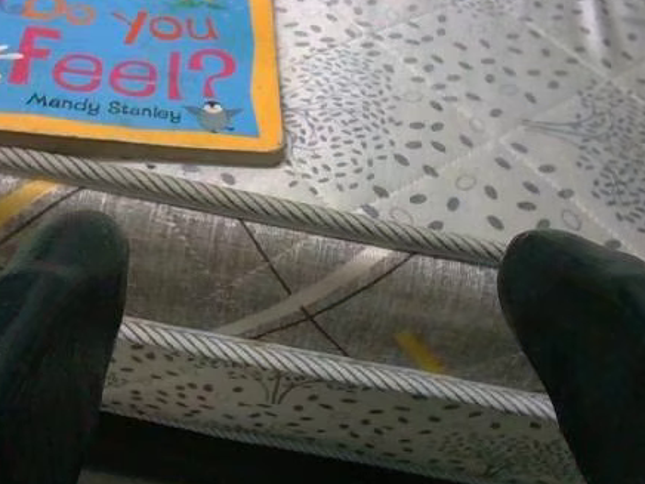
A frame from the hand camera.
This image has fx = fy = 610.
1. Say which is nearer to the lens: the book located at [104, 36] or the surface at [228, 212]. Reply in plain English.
When the book located at [104, 36] and the surface at [228, 212] are compared by distance to the camera, the closer is the surface at [228, 212].
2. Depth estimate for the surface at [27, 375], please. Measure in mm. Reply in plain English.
The camera depth at the surface at [27, 375] is 61 millimetres.
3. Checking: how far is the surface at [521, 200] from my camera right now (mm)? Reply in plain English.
From the viewpoint of this photo, the surface at [521, 200] is 294 millimetres away.
